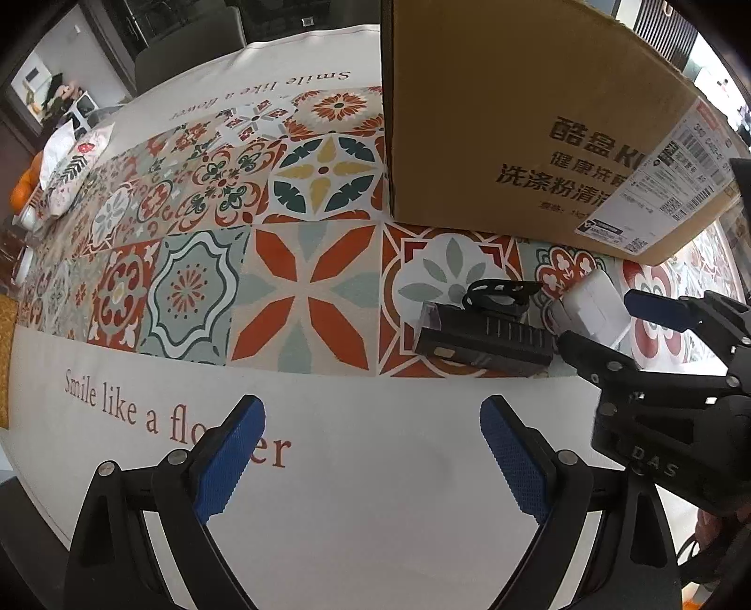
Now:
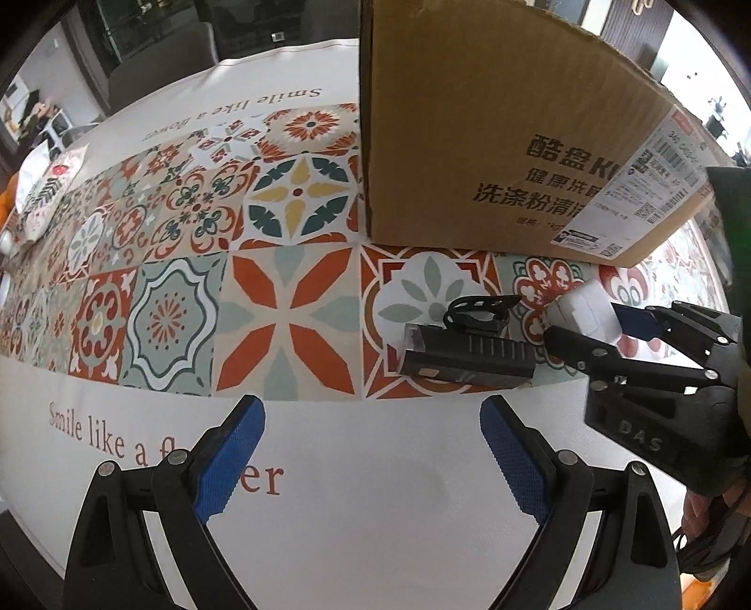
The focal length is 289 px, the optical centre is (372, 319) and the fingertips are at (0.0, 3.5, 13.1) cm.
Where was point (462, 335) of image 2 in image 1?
[480, 317]
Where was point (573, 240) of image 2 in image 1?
[598, 230]
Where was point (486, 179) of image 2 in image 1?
[509, 161]
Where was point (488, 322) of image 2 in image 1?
[508, 306]
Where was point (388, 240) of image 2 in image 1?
[411, 220]
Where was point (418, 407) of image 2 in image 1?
[431, 388]
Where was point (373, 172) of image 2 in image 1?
[395, 151]
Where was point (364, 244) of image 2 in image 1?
[387, 223]
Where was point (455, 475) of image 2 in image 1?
[464, 458]
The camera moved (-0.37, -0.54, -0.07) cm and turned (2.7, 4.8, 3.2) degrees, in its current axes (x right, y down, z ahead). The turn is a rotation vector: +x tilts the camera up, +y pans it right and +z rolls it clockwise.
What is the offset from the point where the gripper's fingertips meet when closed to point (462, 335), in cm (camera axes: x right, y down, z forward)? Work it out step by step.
Same point in image 1: (480, 317)
Lens distortion: too large to triangulate
Depth by eye ≈ 13.7 cm
Right of the camera = (x − centre x) × depth ÷ focal length = (462 − 372) × 13.7 ÷ 289 = 4.3 cm
Down from the camera = (y − centre y) × depth ÷ focal length = (335 − 319) × 13.7 ÷ 289 = 0.8 cm
From the fingertips = (right, down, depth) − fingertips = (4.3, 0.8, 13.7) − (0.0, 3.5, 13.1) = (4.3, -2.7, 0.6) cm
Would closing now pinch that exact spot? no
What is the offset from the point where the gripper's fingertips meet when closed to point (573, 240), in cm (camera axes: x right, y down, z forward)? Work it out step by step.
Same point in image 1: (598, 230)
Lens distortion: too large to triangulate
Depth by eye ≈ 15.1 cm
Right of the camera ≈ 13.2 cm
Down from the camera ≈ -5.2 cm
From the fingertips = (right, down, depth) − fingertips = (13.2, -5.2, 15.1) − (0.0, 3.5, 13.1) = (13.2, -8.7, 2.0) cm
Would closing now pinch that exact spot? no
